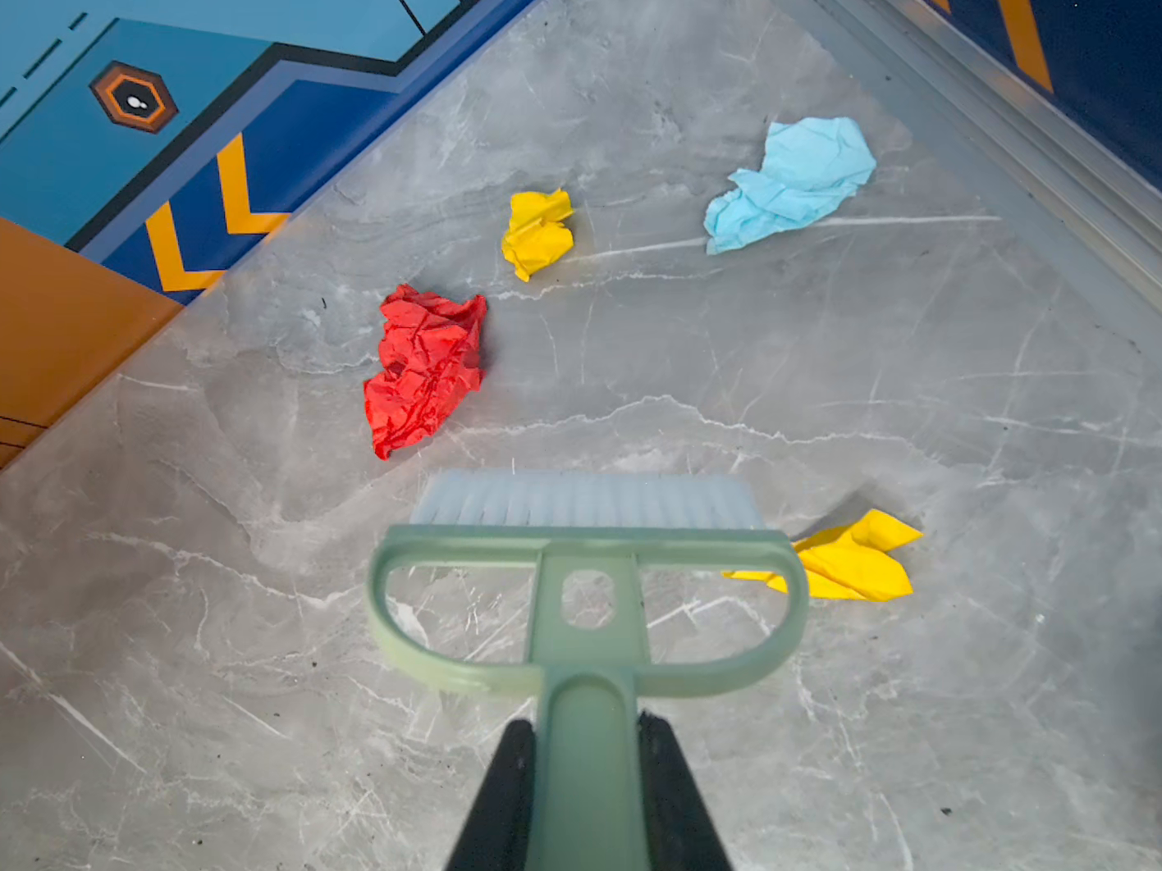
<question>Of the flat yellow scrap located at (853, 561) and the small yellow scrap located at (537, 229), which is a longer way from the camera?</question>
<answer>The small yellow scrap</answer>
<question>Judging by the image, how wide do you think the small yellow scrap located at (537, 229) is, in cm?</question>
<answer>4.6 cm</answer>
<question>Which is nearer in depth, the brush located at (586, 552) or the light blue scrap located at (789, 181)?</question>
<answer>The brush</answer>
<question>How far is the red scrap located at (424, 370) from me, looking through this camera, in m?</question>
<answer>0.339 m</answer>
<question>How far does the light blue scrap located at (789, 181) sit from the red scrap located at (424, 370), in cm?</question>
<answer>23.5 cm</answer>
